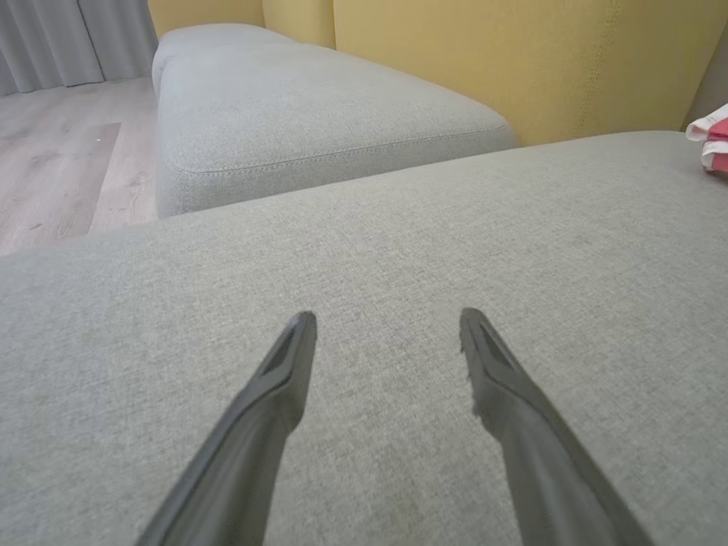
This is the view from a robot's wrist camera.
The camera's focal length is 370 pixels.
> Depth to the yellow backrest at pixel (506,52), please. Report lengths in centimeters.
Approximately 65.5 centimetres.
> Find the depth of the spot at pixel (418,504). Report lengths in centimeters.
That's 10.5 centimetres.
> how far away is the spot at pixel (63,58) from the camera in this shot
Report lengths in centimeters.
Estimated at 275.8 centimetres.
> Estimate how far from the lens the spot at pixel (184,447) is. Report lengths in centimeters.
Approximately 12.2 centimetres.
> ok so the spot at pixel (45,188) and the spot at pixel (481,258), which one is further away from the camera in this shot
The spot at pixel (45,188), I'd say.
